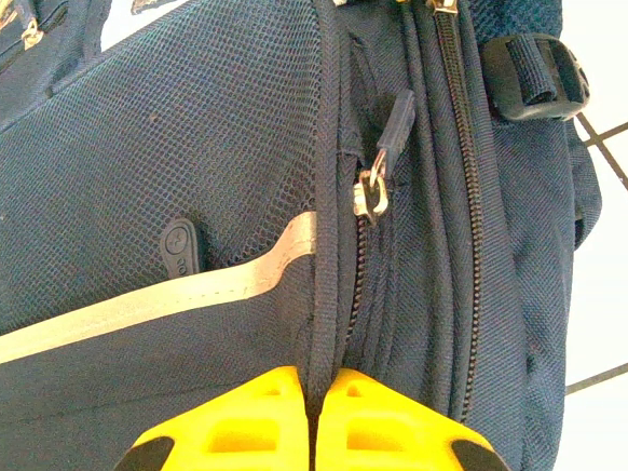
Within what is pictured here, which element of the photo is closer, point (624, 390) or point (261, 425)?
point (261, 425)

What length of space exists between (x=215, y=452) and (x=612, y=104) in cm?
24.5

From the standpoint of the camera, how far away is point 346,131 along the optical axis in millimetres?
97

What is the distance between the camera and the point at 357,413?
0.072 meters

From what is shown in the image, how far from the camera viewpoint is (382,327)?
0.102 m

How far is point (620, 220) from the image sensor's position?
20.3 cm

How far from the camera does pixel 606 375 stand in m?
0.190

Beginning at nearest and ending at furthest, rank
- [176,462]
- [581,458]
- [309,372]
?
[176,462] < [309,372] < [581,458]

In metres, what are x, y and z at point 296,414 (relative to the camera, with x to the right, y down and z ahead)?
(-0.003, 0.030, 0.071)

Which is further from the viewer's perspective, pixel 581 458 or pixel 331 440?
pixel 581 458

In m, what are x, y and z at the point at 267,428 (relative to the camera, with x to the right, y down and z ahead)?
(-0.008, 0.032, 0.071)

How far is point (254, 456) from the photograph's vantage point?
6.0 centimetres

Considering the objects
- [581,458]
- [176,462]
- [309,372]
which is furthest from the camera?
[581,458]

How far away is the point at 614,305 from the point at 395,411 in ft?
0.573

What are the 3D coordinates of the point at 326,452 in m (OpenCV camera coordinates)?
(0.002, 0.031, 0.061)

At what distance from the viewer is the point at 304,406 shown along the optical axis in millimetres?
76

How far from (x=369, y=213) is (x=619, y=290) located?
0.166 m

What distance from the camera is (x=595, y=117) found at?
216 millimetres

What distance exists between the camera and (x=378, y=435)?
0.238 feet

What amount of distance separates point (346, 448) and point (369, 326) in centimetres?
4.0

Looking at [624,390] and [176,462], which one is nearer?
[176,462]

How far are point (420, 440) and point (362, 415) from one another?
0.42 inches

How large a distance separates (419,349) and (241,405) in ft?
0.153
